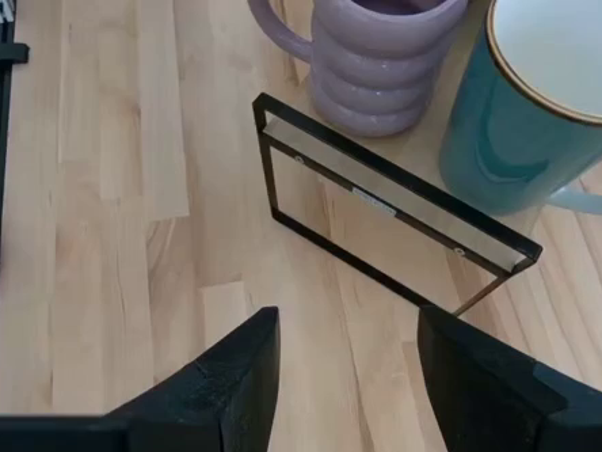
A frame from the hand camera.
What planar nudge makes the fingers point straight at the light blue mug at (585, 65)? A rough figure will do. Tell me briefly.

4 inches right and 2 inches up in the tool frame.

After a 9 inches push forward along its pointing axis, is the end effector still shy of the light blue mug?

no

